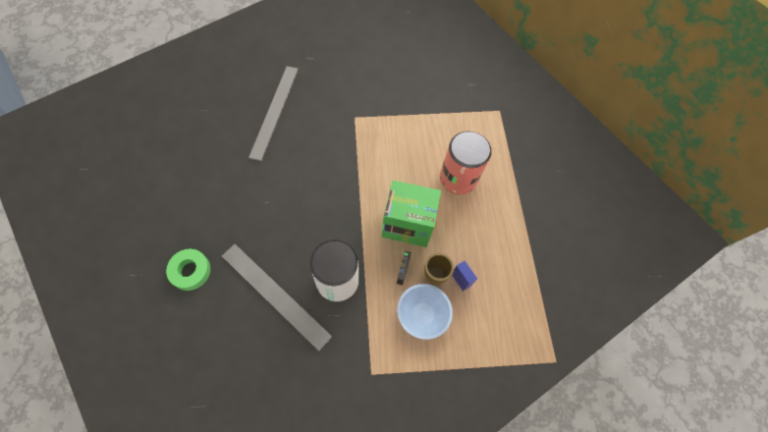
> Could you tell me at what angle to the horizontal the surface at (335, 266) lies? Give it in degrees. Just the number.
0
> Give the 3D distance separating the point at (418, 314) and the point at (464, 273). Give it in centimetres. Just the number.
10
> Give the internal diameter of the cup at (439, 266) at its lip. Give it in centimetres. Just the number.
4
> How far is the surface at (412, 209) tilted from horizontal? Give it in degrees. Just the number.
0
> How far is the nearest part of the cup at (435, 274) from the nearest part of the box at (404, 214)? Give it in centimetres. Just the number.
3
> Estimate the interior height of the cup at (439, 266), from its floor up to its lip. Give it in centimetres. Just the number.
5
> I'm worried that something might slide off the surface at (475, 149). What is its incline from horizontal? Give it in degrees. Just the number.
0
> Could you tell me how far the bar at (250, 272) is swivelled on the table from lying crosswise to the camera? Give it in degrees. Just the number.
41
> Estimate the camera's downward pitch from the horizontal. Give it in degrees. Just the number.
66
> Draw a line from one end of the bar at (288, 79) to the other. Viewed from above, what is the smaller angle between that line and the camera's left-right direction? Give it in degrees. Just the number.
77
